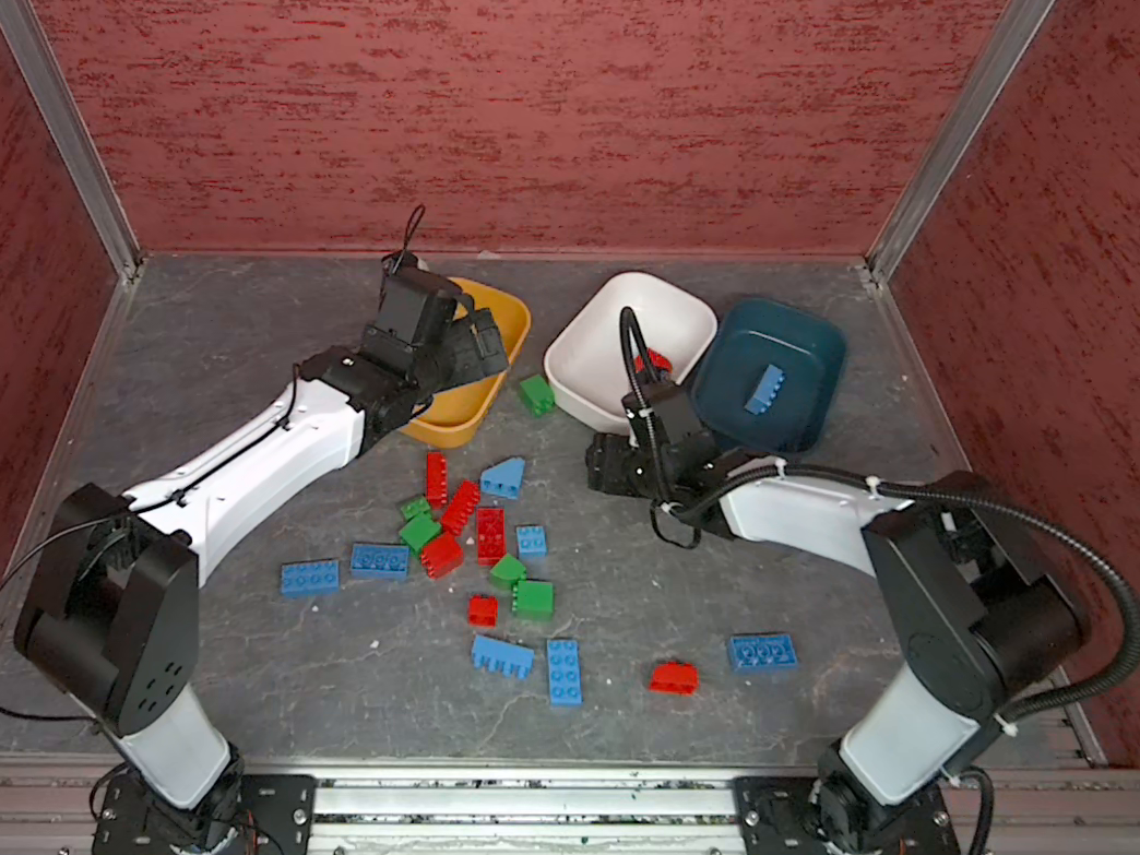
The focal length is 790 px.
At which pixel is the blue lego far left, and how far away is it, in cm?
(298, 578), 90.1 cm
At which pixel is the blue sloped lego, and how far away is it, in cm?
(506, 479), 97.0 cm
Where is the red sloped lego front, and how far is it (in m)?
(680, 678), 0.837 m
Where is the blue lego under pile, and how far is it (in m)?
(371, 560), 0.912 m
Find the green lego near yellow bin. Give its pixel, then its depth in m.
(536, 393), 1.051 m
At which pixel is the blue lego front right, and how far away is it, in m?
(749, 653), 0.844 m
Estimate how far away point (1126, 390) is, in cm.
81.0
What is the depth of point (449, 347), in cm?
78.9
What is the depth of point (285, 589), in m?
0.892
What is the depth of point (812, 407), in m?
1.053
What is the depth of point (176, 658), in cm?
48.2
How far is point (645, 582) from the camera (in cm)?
91.8
